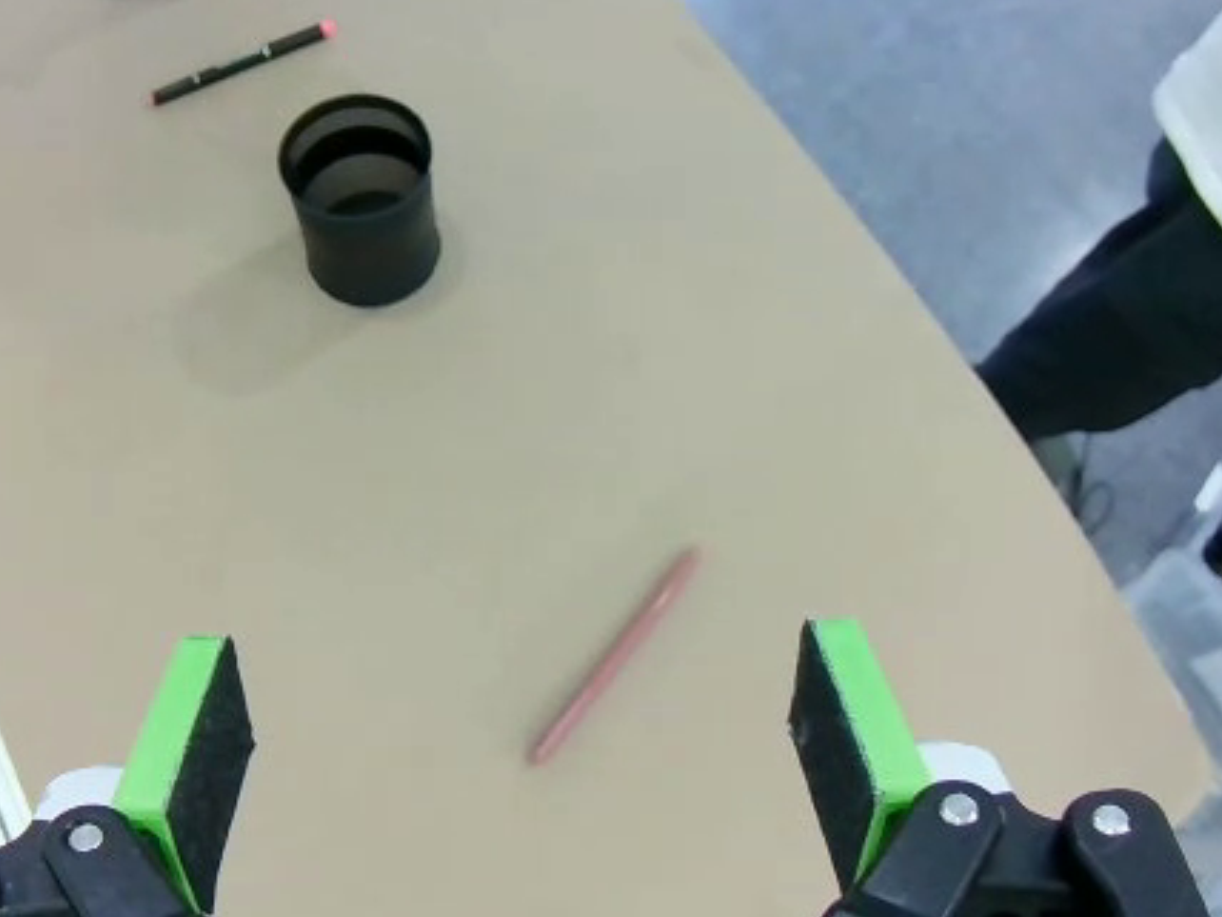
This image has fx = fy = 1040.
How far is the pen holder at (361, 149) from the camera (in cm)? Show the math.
True size ≈ 12.0 cm
Edges: (337, 97), (397, 297)
Size in pixels = √((397 - 337)² + (297 - 97)²) = 209 px
Depth = focal length × true size / size in pixels = 1040 × 12.0 / 209 = 59.7 cm
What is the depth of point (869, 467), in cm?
56.9
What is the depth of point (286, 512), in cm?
55.7
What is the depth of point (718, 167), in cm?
65.5
